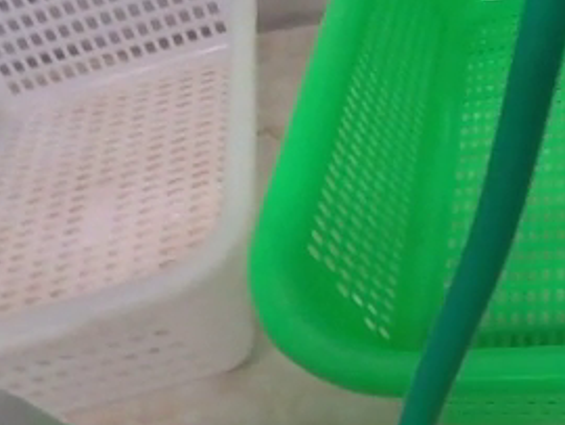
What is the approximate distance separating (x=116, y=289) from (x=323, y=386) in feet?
0.377

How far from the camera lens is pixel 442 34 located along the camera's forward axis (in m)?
0.486

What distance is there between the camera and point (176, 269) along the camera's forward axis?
298 millimetres

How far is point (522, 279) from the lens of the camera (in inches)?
14.45

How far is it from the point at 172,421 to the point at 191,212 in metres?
0.133

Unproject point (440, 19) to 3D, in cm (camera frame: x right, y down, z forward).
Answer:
(9.6, -11.6, 48.8)

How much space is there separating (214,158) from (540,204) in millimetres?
204

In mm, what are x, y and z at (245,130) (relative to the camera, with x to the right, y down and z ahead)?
(-14, -33, 340)

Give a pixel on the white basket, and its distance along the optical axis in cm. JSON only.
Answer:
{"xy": [40, 149], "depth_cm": 56.9}

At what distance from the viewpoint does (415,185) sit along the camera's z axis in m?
0.405

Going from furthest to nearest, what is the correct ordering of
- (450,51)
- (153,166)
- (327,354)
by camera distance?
(153,166) > (450,51) > (327,354)

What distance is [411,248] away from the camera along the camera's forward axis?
1.262 ft

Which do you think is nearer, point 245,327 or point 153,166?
point 245,327

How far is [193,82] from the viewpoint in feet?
1.862

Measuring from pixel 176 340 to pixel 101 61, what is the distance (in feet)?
1.013

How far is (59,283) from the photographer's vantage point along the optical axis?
47.0 cm

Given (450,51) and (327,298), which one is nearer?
(327,298)

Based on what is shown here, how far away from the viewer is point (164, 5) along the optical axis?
57.4cm
